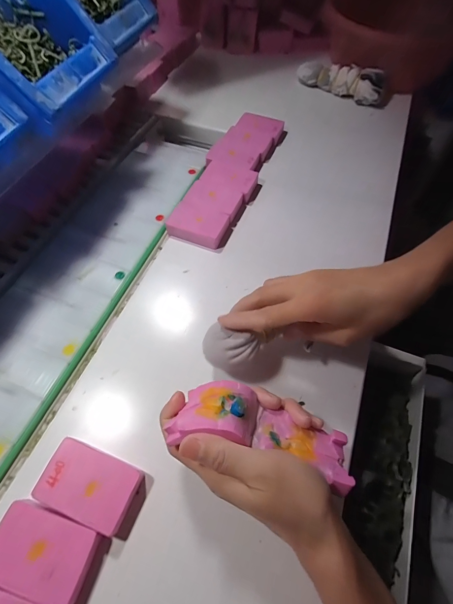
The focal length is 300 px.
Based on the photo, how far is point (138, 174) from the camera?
16.64 inches

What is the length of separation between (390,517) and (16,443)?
1.101 ft

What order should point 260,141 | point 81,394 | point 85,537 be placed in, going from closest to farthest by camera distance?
point 85,537 < point 260,141 < point 81,394

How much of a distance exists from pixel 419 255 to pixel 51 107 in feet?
1.111

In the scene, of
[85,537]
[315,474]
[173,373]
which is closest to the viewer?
[315,474]

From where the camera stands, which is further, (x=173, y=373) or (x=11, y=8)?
(x=173, y=373)

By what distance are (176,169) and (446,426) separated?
470mm

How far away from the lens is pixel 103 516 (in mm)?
220

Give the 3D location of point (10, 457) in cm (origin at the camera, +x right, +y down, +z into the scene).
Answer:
(-18.0, 13.0, 25.1)

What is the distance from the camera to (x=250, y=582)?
0.715 ft

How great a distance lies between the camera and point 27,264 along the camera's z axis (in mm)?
350

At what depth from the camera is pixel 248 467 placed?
17.8 cm

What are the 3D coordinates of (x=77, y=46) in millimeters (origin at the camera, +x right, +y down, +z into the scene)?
(-152, -260, 307)

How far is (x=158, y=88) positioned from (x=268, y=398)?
1.899ft

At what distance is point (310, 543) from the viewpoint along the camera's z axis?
174 millimetres

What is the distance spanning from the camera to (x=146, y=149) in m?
0.458

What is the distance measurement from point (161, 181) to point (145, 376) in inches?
19.74

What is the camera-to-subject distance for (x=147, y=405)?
2.420ft

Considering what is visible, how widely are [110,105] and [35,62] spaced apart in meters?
0.190

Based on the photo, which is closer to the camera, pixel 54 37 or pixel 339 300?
pixel 339 300

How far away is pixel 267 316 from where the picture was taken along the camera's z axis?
0.237m

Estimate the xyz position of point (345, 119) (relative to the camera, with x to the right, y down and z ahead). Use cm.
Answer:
(19.8, -30.4, 50.1)

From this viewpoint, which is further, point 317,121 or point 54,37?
point 317,121
